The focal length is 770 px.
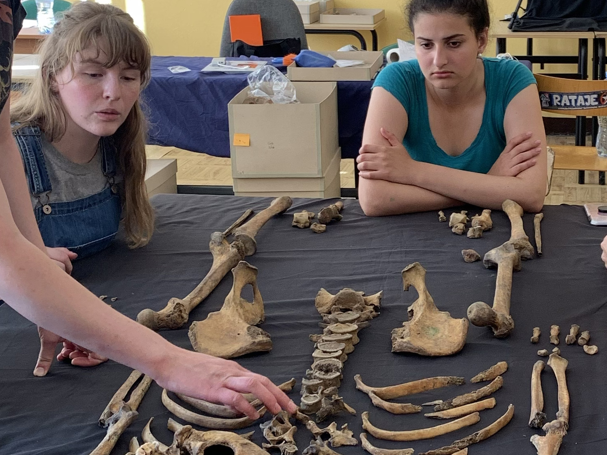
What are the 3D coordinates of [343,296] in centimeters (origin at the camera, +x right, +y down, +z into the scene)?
(9, 16, 182)

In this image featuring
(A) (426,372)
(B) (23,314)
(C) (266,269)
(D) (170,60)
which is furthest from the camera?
(D) (170,60)

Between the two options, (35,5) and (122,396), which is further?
(35,5)

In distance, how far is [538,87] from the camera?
13.3ft

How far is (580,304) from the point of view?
1839 mm

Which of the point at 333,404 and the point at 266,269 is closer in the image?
the point at 333,404

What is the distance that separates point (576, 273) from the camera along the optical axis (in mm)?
2033

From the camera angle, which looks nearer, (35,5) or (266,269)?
(266,269)

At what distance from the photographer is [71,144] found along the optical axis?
229 cm

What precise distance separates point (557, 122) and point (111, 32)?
619 cm

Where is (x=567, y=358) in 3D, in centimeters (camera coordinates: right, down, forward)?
(55, 27, 159)

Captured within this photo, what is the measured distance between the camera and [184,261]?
2.20m

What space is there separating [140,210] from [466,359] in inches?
46.0

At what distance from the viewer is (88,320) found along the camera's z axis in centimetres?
126

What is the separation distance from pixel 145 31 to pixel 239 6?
2.35m

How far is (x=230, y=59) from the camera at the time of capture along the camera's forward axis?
5.27 metres

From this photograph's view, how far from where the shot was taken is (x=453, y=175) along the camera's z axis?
2.56 meters

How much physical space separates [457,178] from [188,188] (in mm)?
2969

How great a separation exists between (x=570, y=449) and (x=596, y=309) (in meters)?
0.60

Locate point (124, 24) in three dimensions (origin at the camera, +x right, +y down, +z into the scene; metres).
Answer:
(-0.52, -0.58, 2.20)

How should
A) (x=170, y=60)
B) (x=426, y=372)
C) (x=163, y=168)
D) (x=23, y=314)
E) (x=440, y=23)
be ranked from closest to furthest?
(x=23, y=314) < (x=426, y=372) < (x=440, y=23) < (x=163, y=168) < (x=170, y=60)

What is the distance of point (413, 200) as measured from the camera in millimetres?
2535

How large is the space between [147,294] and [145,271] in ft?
0.53
